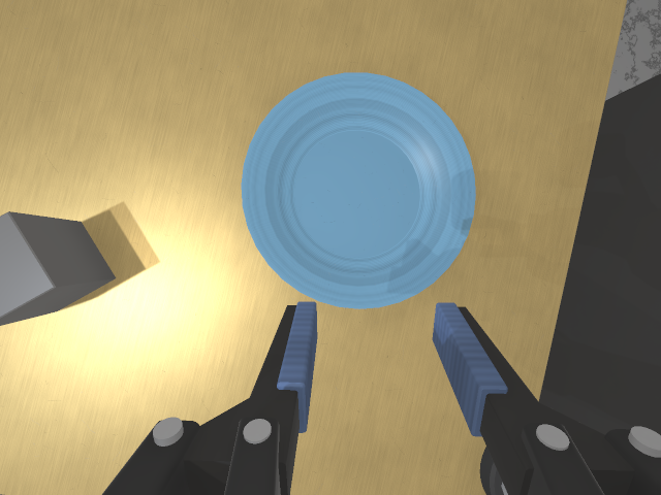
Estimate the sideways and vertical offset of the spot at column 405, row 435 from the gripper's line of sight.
5.3 cm to the right and 22.6 cm down

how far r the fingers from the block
~24.3 cm

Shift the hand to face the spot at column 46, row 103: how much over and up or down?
27.0 cm to the left and 7.1 cm up

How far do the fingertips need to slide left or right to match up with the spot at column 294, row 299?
5.3 cm to the left

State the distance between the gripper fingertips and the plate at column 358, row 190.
~23.5 cm

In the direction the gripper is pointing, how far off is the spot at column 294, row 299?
~19.6 cm

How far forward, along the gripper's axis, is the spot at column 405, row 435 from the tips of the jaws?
~16.3 cm

